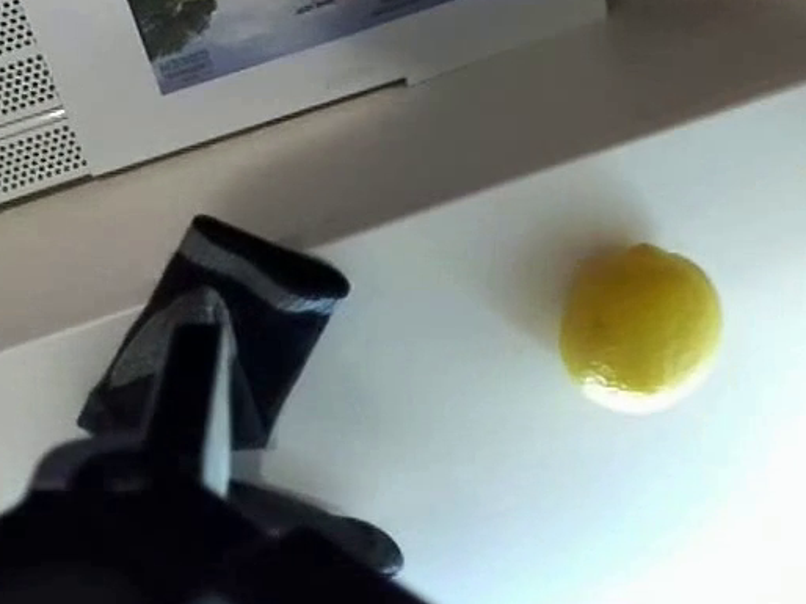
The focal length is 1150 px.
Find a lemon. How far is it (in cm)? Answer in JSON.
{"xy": [642, 325], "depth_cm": 46.9}
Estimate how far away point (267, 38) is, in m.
0.619
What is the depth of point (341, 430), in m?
0.534
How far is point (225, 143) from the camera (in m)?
0.643
